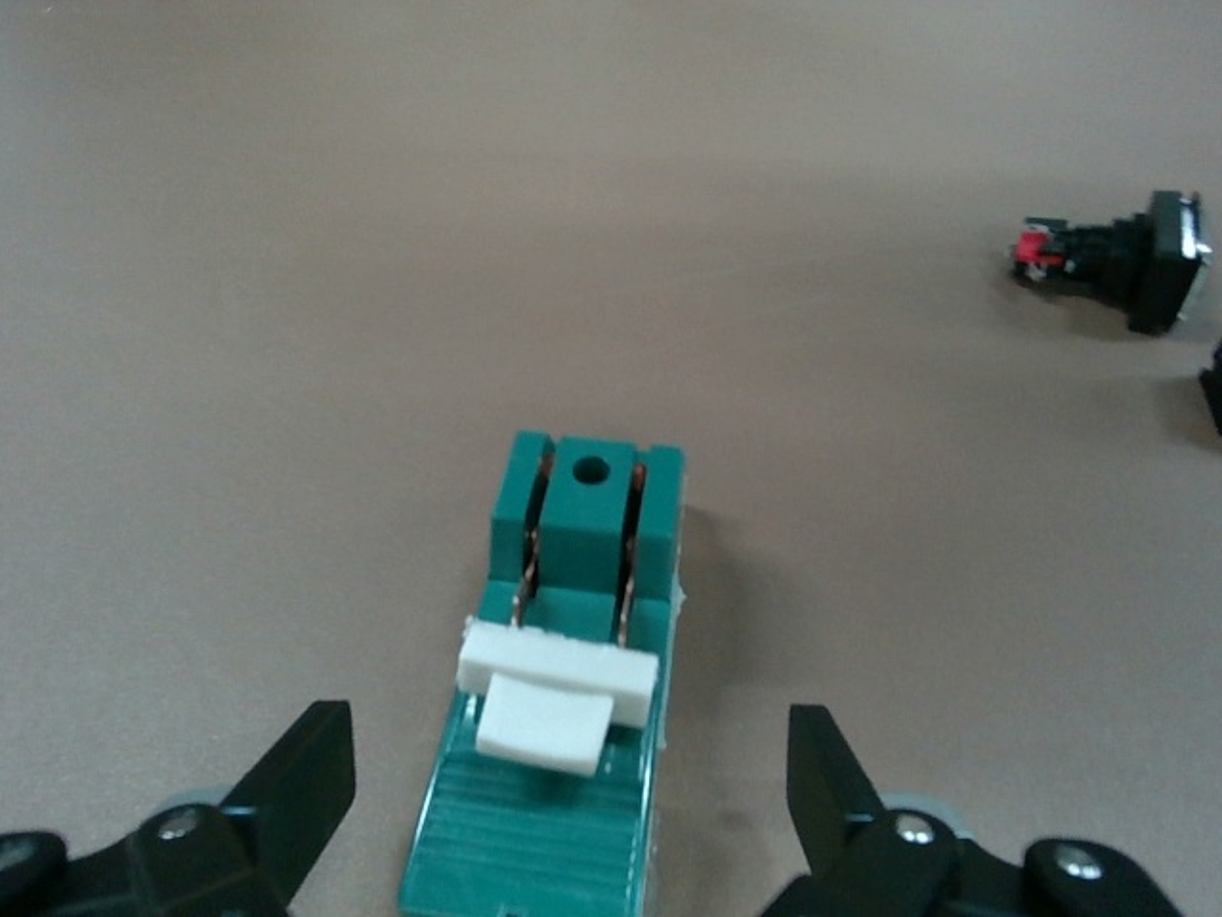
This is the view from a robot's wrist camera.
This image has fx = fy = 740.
When the switch @ [575, 537] and the white lever @ [550, 690] are compared by camera distance, the farther is the switch.
To grasp the white lever @ [550, 690], the gripper must open about 2.4 cm.
The maximum extent of the white lever @ [550, 690] is roughly 3.7 cm.
